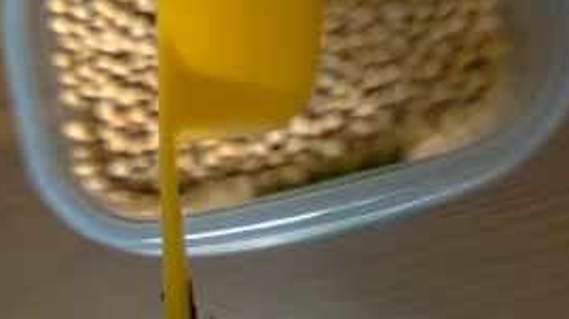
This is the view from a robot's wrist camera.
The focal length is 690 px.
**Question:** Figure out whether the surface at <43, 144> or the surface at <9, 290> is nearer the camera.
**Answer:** The surface at <43, 144>.

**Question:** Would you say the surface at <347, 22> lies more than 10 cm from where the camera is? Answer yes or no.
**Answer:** Yes.

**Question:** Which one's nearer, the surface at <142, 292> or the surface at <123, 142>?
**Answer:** The surface at <123, 142>.

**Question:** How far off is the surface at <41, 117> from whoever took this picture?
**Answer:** 20.7 cm.

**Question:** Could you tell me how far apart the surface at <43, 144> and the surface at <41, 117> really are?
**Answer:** 0.9 cm.

